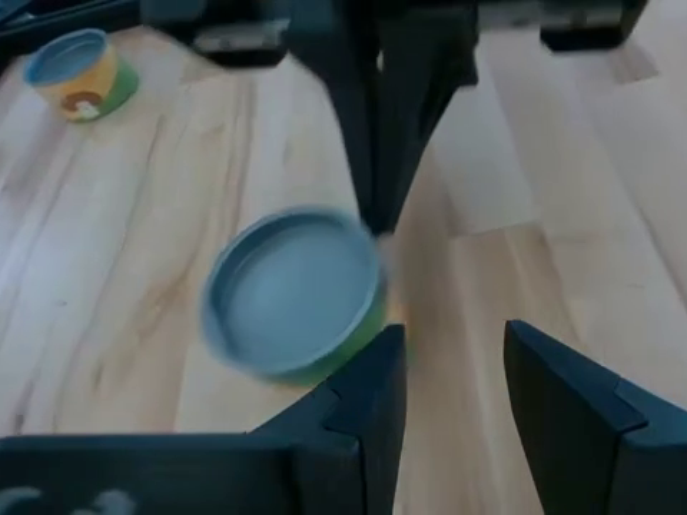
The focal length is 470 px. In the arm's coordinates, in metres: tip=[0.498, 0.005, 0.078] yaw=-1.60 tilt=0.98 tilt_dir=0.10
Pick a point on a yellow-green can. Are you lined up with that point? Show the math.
Yellow-green can: at (80, 76)
Going straight down, the gripper lands at: (480, 434)
Error right in the image ≈ -0.252 m
Error up in the image ≈ 0.244 m
Image right, in the arm's axes = (cos(yaw), sin(yaw)) = (cos(-1.60), sin(-1.60)) = (-0.029, -1.000)
Image up, in the arm's axes = (-sin(yaw), cos(yaw)) = (1.000, -0.029)
Move = error right * image right + error up * image up = -0.252 * (-0.029, -1.000) + 0.244 * (1.000, -0.029) = (0.251, 0.245) m
Target = tip + move = (0.498, 0.005) + (0.251, 0.245) = (0.749, 0.250) m
Distance to move = sqrt(0.251^2 + 0.245^2) = 0.351 m
Lined up (within 0.02 m)? 0.351 >= 0.02, so no
